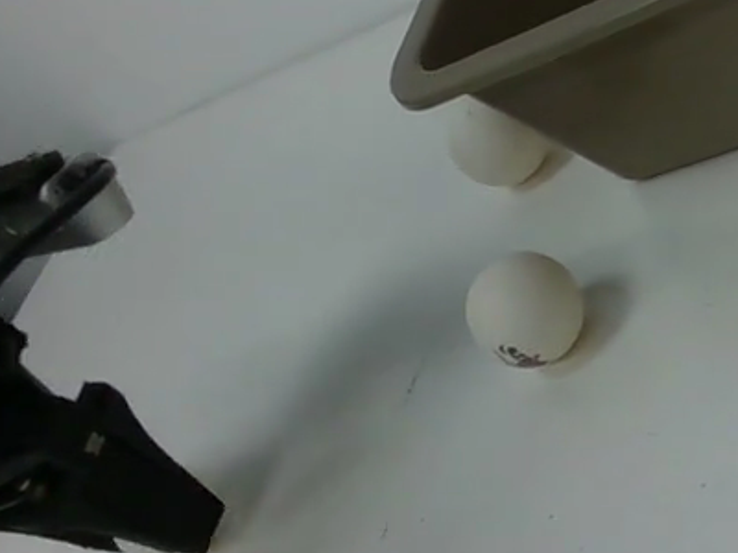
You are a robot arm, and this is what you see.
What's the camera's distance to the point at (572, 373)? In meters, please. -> 0.579
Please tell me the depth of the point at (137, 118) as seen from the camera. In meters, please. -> 1.065
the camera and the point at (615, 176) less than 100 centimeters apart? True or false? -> True
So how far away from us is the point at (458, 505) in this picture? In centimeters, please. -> 57.9
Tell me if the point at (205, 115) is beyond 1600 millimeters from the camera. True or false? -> False
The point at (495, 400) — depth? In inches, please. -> 23.7
